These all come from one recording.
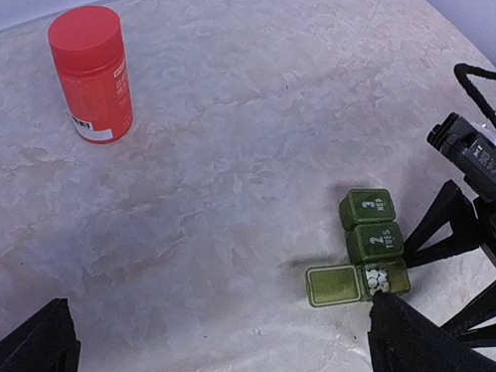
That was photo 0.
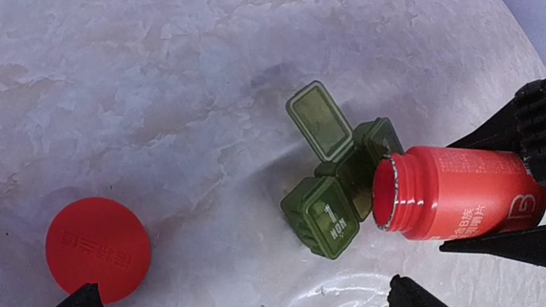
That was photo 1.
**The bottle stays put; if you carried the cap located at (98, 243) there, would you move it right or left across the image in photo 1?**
right

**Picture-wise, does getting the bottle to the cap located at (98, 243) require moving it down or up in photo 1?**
down

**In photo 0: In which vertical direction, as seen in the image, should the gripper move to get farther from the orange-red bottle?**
down

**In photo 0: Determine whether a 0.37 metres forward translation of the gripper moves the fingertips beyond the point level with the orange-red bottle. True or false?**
true

